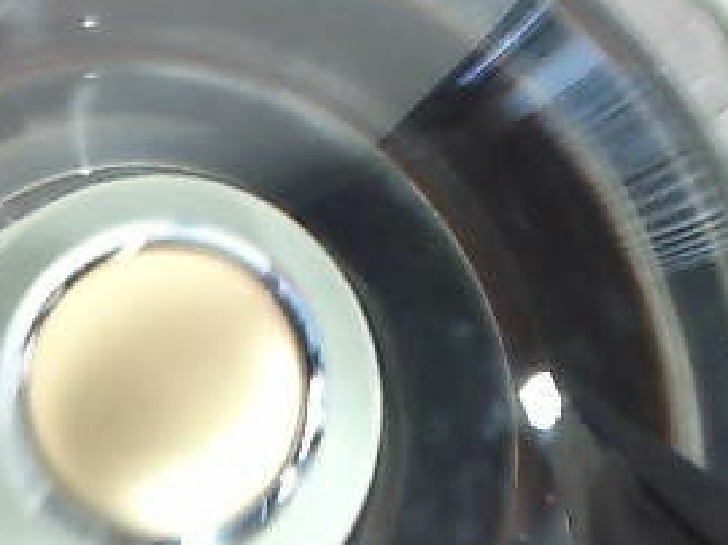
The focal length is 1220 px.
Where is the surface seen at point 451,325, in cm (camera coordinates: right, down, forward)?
(2.3, 1.4, 33.2)

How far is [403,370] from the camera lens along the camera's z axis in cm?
33.2

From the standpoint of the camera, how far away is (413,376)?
1.089 ft

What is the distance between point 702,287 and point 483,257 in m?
0.077

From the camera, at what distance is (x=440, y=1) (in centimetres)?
25.8

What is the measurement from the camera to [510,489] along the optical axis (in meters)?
0.323

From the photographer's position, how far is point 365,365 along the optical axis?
0.201 metres

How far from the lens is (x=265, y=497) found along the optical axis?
169 millimetres

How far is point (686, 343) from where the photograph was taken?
10.09 inches

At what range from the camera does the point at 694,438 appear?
10.07 inches

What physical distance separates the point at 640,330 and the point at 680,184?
1.27 inches

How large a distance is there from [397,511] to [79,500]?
174 millimetres

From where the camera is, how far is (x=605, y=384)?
286 mm

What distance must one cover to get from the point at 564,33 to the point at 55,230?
0.394 ft

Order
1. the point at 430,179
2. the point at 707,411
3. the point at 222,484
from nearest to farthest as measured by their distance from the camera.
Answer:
the point at 222,484
the point at 707,411
the point at 430,179

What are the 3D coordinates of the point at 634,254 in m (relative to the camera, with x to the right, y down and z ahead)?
(0.055, -0.004, 0.260)

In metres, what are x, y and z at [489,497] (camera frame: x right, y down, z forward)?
(0.031, 0.056, 0.325)

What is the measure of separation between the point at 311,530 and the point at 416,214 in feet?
0.500

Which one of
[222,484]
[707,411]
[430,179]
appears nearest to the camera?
[222,484]

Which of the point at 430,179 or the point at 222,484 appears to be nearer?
the point at 222,484
